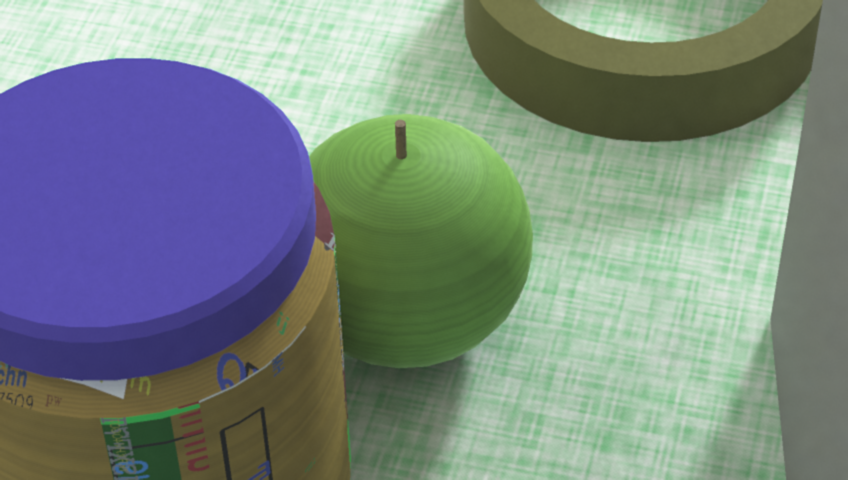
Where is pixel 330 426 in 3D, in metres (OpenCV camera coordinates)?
(-0.020, 0.040, 0.422)

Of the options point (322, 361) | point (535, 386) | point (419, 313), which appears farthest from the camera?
point (535, 386)

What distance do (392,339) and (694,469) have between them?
0.253 ft

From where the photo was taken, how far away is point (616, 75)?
0.522 metres

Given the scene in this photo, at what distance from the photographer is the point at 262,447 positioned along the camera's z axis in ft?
1.304

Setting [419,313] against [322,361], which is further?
[419,313]

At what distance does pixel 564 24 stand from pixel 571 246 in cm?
6.4

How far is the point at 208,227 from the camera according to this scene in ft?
1.246

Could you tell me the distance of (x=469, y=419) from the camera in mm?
473

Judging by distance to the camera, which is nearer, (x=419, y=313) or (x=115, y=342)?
(x=115, y=342)

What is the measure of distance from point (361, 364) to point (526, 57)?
4.03 inches

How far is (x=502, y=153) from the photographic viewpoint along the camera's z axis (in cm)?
53.6

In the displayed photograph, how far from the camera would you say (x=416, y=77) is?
1.828 feet

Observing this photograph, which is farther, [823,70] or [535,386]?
[535,386]

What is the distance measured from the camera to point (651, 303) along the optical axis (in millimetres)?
498

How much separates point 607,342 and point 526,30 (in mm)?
95

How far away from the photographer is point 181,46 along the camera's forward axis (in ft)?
1.864

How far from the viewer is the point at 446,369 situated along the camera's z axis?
1.588 feet

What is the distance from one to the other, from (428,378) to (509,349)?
0.022 meters

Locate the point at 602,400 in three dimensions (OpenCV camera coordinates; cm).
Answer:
(4.3, 3.9, 47.6)

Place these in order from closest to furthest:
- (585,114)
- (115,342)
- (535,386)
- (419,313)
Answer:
(115,342), (419,313), (535,386), (585,114)

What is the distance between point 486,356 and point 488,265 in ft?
0.136

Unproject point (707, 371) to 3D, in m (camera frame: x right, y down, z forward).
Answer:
(0.069, 0.032, 0.482)
